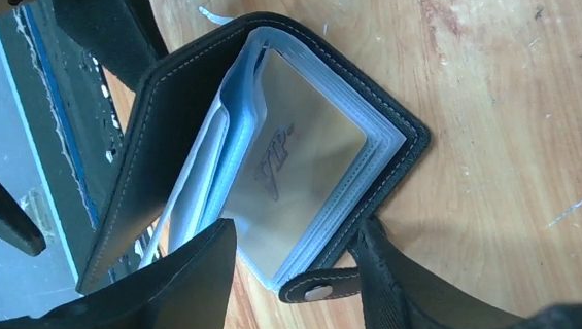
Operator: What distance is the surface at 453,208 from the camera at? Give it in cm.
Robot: Approx. 15.2 cm.
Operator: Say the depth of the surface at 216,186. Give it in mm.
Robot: Approx. 181 mm.
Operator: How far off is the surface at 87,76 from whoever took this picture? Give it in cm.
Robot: Approx. 29.0 cm.
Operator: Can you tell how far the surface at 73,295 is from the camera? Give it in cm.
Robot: Approx. 36.9 cm.
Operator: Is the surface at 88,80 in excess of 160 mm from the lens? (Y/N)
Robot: Y.
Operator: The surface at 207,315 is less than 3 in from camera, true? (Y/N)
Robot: N.
